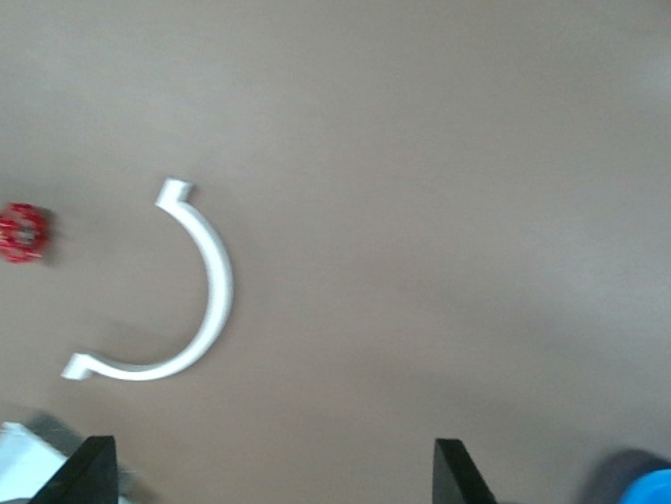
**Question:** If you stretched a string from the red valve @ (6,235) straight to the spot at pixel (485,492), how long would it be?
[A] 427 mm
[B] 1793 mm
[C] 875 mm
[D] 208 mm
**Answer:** A

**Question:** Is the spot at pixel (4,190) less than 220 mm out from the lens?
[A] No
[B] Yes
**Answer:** A

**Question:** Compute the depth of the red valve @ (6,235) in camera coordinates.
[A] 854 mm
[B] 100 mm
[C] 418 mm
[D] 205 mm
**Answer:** C

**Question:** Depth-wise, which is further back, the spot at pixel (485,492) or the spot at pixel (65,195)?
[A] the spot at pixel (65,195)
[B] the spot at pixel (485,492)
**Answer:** A

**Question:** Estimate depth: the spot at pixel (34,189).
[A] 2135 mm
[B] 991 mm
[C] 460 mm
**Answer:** C

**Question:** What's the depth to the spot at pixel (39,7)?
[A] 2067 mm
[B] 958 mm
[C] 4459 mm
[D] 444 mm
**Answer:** D

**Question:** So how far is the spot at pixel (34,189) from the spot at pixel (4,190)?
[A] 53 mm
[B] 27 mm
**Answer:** B

